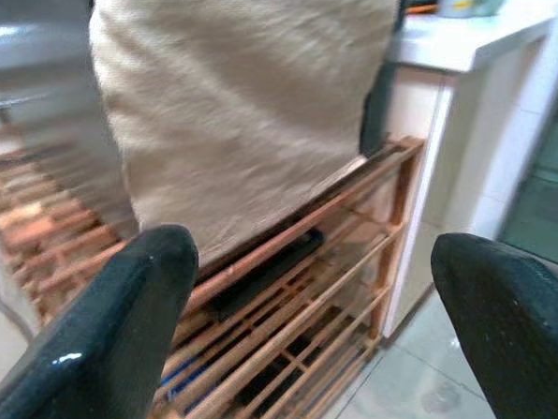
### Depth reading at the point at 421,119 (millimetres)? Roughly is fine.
665

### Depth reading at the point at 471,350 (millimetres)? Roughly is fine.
83

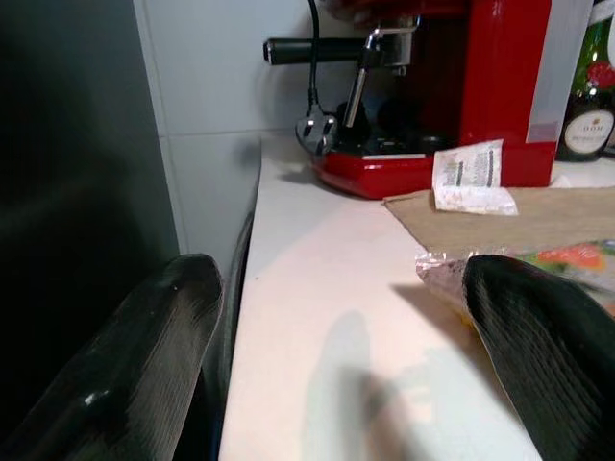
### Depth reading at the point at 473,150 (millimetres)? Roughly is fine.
382

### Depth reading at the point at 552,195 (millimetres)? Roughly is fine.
390

